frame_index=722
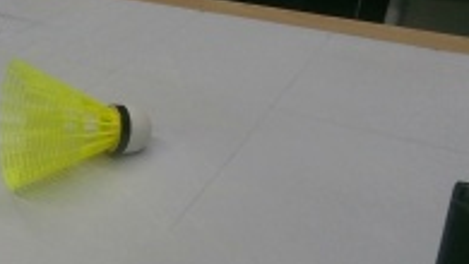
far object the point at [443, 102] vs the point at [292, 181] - The point at [443, 102]
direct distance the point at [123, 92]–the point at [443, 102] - 0.21 metres
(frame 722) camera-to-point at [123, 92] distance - 0.35 metres
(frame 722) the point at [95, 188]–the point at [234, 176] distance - 0.07 metres
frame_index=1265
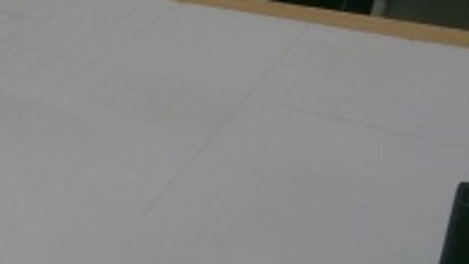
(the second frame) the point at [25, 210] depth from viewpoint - 0.23 metres
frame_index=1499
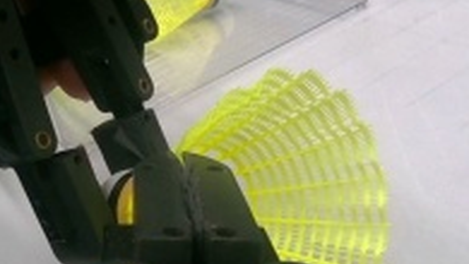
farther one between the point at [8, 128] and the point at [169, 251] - The point at [8, 128]
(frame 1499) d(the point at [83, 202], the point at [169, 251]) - 0.06 metres
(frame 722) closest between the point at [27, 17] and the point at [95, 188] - The point at [95, 188]
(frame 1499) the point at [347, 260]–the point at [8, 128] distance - 0.10 metres
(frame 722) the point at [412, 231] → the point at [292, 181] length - 0.06 metres
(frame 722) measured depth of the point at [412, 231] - 0.25 metres
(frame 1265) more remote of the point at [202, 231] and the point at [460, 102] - The point at [460, 102]
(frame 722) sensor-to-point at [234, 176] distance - 0.28 metres
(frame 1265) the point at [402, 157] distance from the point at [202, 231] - 0.13 metres
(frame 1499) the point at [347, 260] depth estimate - 0.15 metres
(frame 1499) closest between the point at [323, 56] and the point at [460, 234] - The point at [460, 234]
